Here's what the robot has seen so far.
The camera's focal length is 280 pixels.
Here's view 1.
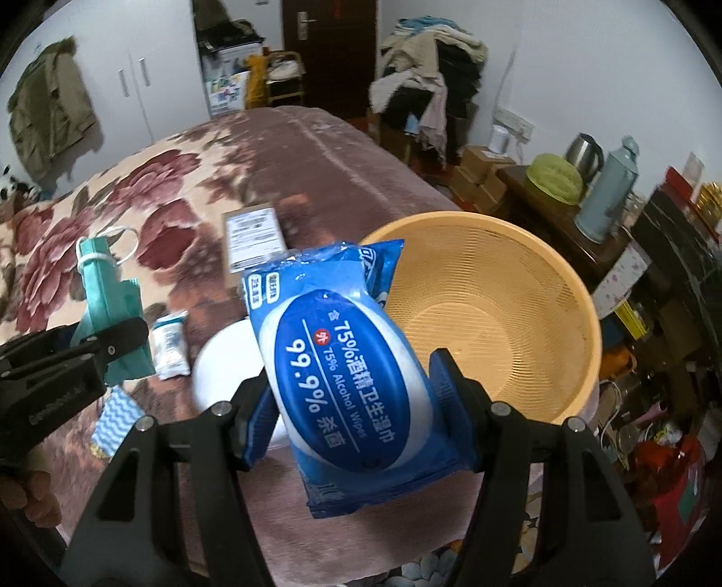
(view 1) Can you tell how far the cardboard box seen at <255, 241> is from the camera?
Approximately 36.4 cm
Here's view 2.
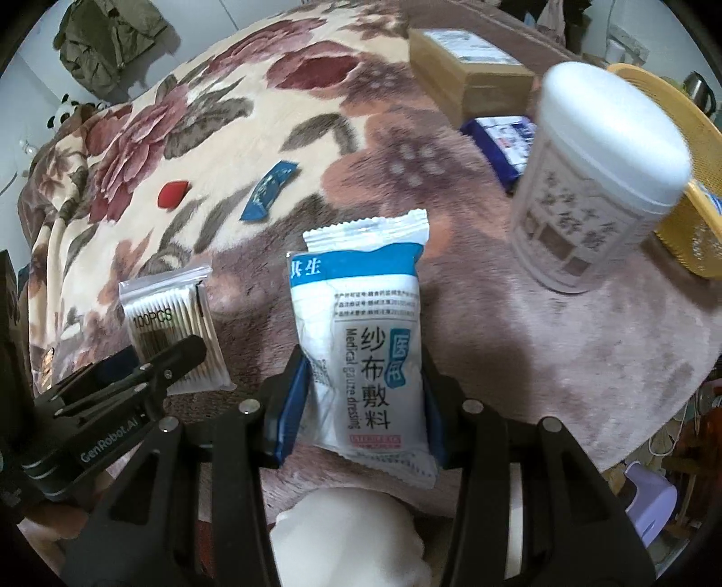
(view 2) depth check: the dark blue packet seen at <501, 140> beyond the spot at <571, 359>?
Yep
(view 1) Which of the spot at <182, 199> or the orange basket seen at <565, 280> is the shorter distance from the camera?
The orange basket seen at <565, 280>
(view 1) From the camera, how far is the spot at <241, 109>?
Approximately 133.3 cm
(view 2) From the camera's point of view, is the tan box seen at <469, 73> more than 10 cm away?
Yep
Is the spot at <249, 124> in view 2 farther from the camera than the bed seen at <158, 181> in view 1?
Nope
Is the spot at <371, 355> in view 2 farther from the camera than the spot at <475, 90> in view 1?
Nope
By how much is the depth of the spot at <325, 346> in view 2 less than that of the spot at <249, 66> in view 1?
110.8 cm
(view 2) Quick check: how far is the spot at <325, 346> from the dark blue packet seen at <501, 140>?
Approximately 24.8 cm
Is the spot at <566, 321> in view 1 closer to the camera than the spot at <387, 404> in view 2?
Nope
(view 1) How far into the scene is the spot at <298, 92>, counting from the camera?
Approximately 143.4 cm
